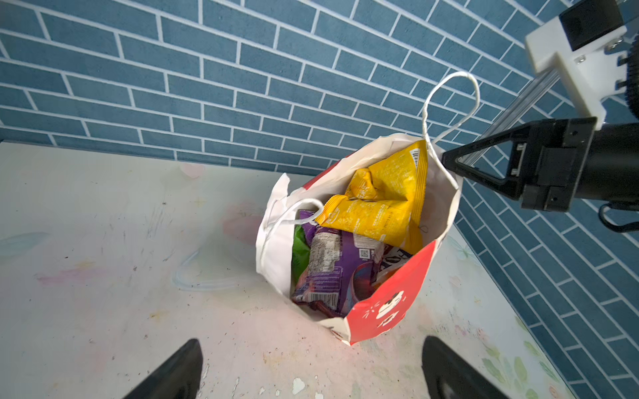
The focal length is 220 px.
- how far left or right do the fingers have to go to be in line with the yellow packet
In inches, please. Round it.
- 3 inches to the right.
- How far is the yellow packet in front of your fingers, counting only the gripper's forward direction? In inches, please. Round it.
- ~7 inches.
